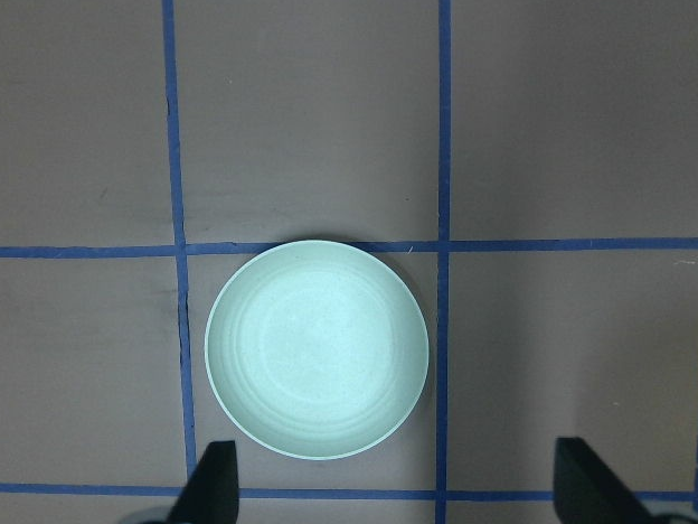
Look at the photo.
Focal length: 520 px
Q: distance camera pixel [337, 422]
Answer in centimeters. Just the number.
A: 48.6
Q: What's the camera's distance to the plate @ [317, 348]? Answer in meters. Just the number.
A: 0.483
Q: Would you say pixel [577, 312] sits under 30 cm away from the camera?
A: no
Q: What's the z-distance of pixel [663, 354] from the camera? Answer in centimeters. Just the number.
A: 46.9
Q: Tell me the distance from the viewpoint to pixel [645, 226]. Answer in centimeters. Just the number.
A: 45.7
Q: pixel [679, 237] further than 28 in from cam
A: no
